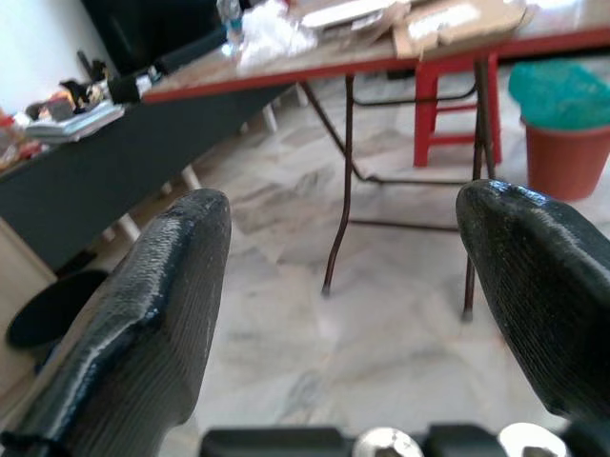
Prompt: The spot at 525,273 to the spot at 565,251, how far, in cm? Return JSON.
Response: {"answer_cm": 1.0}

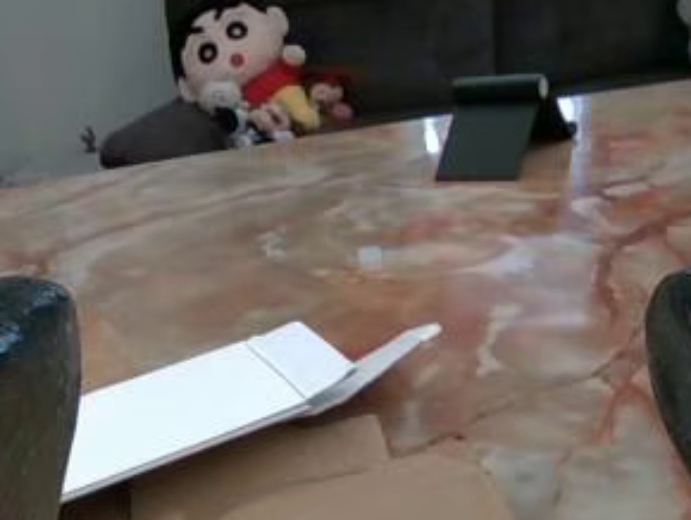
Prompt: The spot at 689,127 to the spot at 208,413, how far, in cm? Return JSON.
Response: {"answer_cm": 51.4}

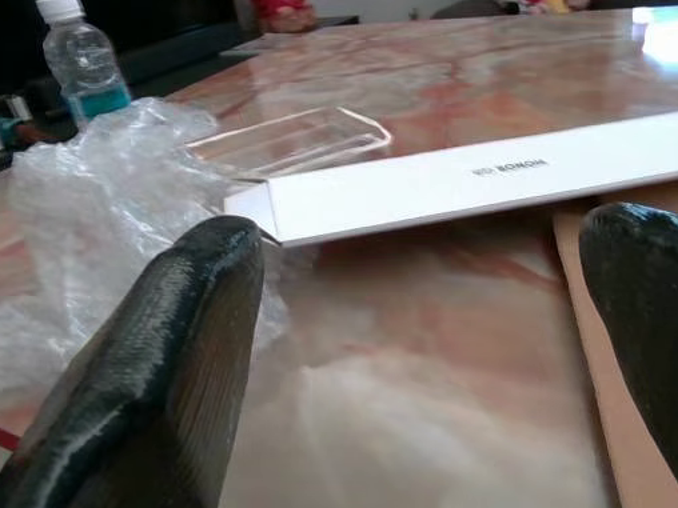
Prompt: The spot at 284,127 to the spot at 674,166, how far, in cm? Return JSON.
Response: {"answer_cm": 32.9}

